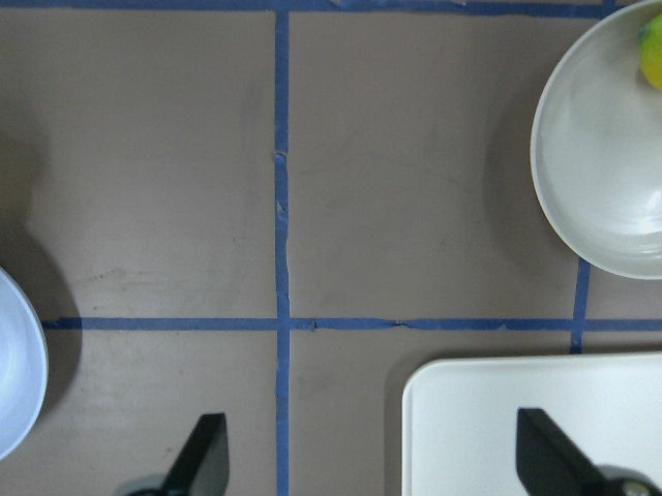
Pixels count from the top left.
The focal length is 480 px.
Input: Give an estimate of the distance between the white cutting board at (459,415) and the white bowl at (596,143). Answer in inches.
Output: 9.4 in.
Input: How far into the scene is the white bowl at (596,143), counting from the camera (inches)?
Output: 14.1 in.
